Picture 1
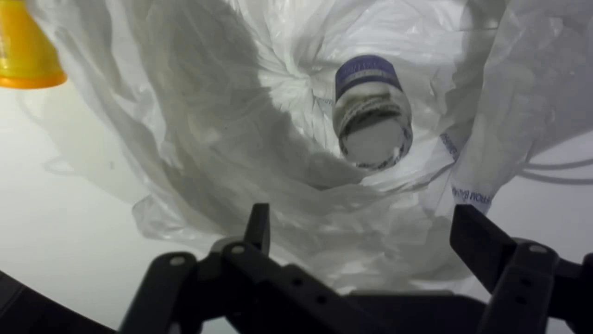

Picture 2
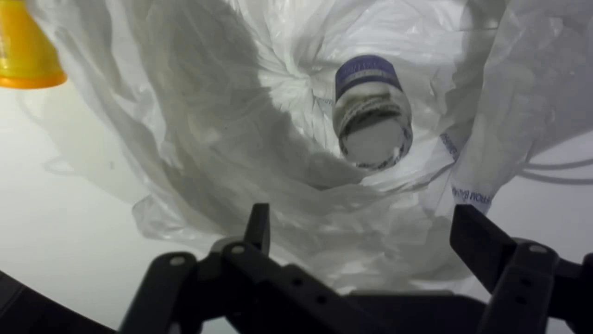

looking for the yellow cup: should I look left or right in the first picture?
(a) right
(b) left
(b) left
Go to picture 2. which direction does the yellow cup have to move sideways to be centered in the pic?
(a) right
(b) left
(a) right
